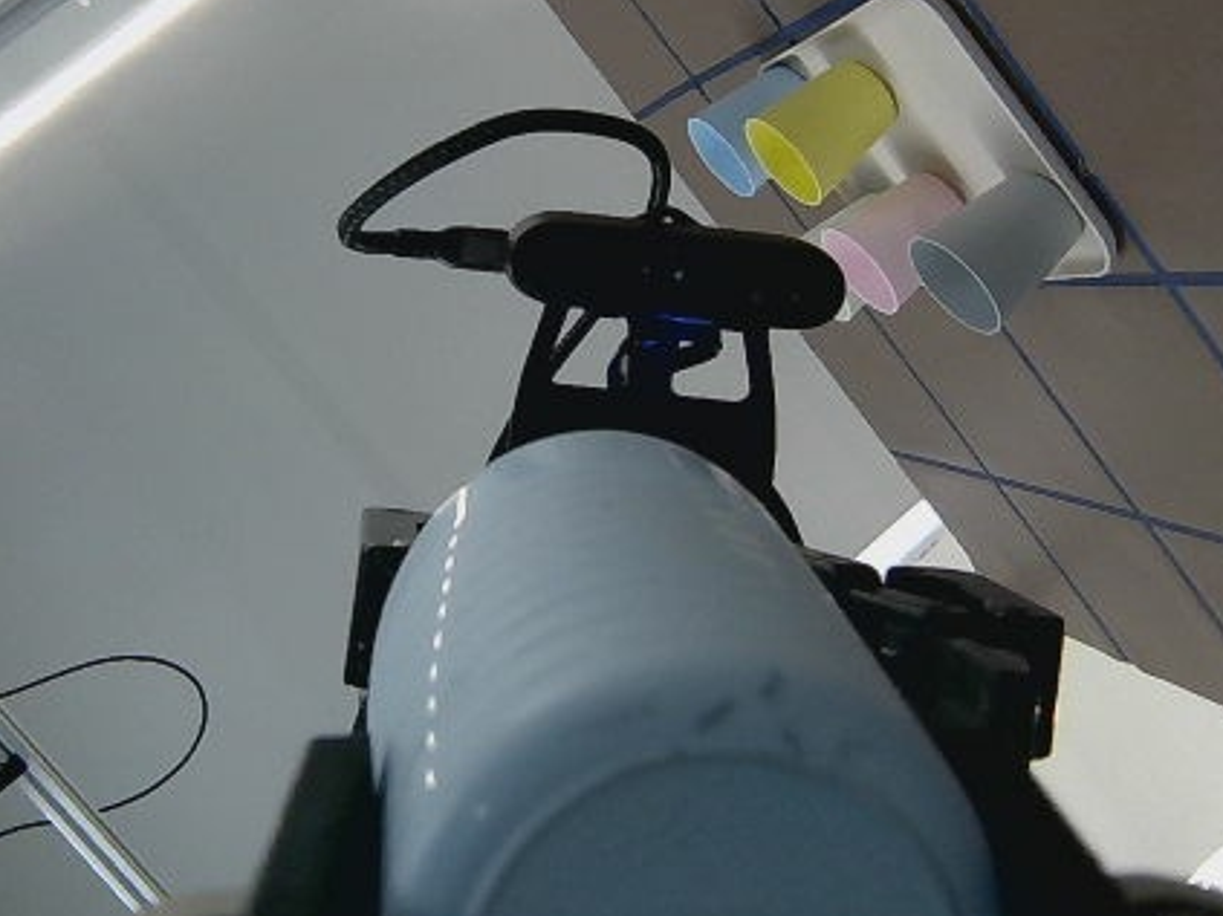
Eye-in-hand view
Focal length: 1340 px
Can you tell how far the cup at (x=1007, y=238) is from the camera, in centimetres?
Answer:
The cup at (x=1007, y=238) is at a depth of 80.5 cm.
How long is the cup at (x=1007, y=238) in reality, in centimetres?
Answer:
The estimated length of the cup at (x=1007, y=238) is 10.4 cm.
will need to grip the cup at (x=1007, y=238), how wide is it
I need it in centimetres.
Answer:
The cup at (x=1007, y=238) is approximately 6.4 cm in width.
